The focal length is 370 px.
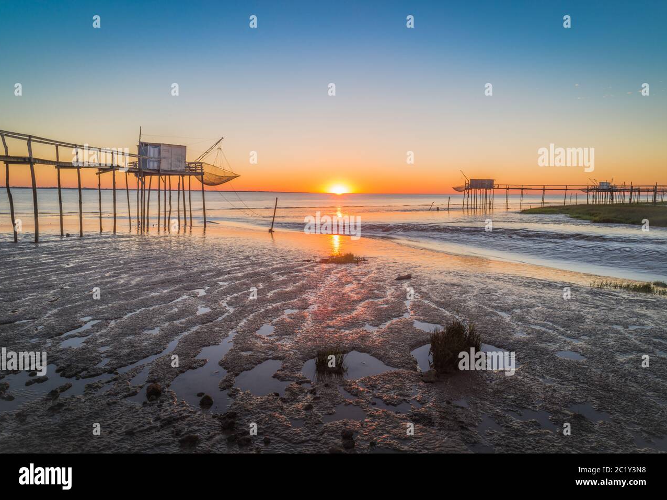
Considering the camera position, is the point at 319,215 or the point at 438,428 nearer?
the point at 438,428

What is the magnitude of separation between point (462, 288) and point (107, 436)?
10.1 m

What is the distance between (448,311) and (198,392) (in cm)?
631

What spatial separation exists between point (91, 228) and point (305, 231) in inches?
764

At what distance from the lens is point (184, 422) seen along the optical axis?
14.3 ft

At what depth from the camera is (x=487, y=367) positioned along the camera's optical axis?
6053 millimetres

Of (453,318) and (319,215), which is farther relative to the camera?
(319,215)

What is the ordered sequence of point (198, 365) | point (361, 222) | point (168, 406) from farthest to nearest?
point (361, 222)
point (198, 365)
point (168, 406)

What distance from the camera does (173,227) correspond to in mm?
34929

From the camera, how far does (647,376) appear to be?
572 centimetres

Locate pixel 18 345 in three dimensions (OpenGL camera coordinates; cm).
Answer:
(-563, -171, -650)

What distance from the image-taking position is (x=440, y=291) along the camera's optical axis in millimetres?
11243

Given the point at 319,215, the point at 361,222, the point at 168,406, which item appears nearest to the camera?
the point at 168,406

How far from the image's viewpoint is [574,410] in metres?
4.79

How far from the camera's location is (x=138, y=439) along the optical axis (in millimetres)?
4021

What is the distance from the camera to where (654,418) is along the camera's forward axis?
15.1 feet

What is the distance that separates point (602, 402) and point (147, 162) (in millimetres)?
32608

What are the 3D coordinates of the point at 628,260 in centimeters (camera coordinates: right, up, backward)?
(1448, -54, -1798)

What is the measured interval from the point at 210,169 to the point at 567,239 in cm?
2912

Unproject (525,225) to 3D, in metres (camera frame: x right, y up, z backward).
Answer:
(18.69, 2.34, -35.64)

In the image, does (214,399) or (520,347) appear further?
(520,347)

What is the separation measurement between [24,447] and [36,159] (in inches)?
806

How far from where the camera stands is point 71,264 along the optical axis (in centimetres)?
1412
